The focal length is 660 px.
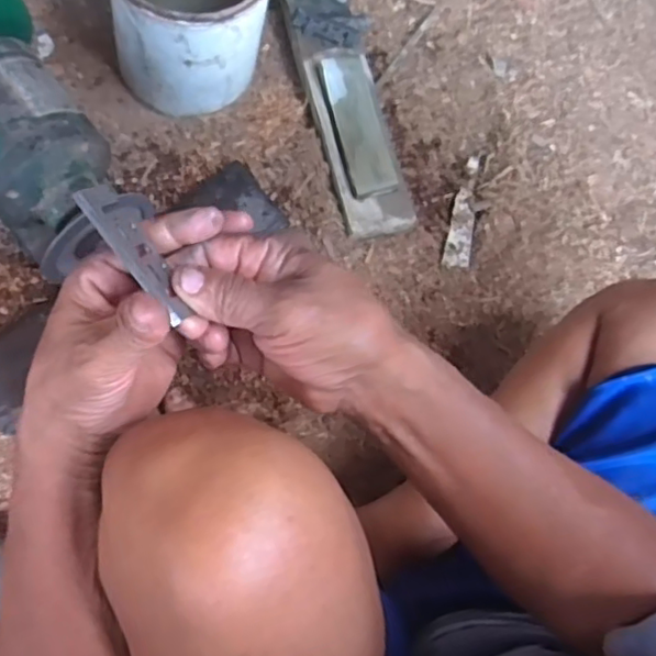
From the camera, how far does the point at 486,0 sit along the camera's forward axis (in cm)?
91.0

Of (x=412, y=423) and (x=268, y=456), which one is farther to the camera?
(x=412, y=423)

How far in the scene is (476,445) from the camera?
0.363 m

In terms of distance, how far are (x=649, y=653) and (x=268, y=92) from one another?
68.7 cm

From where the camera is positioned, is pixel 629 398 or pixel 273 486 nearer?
pixel 273 486

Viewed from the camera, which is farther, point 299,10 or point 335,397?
point 299,10

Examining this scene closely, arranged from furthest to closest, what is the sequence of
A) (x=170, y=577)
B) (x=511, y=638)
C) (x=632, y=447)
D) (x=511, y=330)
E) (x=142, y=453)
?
(x=511, y=330)
(x=632, y=447)
(x=511, y=638)
(x=142, y=453)
(x=170, y=577)

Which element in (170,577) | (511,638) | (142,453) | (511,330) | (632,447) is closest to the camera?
(170,577)

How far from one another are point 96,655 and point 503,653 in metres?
0.252

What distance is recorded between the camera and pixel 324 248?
2.532 ft

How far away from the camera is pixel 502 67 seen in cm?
87.9

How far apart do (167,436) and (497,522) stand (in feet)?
0.613

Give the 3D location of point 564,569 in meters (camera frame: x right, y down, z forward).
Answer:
(0.120, 0.127, 0.377)

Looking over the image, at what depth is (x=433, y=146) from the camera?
0.833 meters

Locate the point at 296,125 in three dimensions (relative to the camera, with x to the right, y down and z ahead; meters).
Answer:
(-0.042, -0.248, 0.803)

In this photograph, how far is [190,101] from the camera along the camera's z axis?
749mm

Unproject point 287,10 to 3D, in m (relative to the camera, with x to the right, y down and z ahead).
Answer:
(-0.054, -0.397, 0.813)

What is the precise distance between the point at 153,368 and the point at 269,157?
472 millimetres

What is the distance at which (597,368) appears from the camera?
0.580 meters

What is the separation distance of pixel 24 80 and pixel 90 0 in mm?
288

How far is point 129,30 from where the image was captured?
66.4cm

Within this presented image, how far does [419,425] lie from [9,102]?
46.0 centimetres

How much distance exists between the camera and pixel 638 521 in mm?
388
